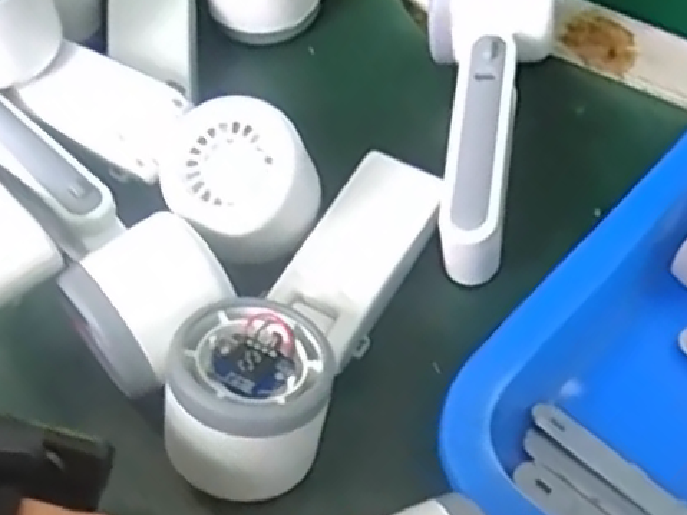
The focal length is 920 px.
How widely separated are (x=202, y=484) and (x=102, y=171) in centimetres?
15.2

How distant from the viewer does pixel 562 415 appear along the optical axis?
1.165 ft

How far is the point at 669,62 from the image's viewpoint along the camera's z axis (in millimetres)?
463

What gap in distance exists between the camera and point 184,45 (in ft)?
1.449

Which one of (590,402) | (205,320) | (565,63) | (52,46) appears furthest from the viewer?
(565,63)

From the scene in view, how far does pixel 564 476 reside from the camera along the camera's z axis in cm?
33.7

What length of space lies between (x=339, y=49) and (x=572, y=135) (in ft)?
0.412

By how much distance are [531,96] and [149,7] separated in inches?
7.32

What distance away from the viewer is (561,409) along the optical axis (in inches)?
14.09

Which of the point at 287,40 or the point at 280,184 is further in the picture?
the point at 287,40

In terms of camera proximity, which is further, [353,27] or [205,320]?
[353,27]

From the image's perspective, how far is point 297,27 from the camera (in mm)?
481

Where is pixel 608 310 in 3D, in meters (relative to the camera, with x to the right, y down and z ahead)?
(0.106, 0.022, 0.379)

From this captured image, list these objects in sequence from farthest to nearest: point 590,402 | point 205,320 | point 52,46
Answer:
point 52,46
point 590,402
point 205,320

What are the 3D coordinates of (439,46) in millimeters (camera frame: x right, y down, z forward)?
(43, -96, 440)

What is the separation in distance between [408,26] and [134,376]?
23.3 cm

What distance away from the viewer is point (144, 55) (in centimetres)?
44.5

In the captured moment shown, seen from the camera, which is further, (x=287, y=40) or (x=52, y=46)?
(x=287, y=40)

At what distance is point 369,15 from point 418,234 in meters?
0.145

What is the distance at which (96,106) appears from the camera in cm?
40.4

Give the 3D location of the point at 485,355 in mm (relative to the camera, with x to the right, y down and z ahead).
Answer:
(51, 36, 336)

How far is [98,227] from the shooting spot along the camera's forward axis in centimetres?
36.8

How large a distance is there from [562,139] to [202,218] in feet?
0.586
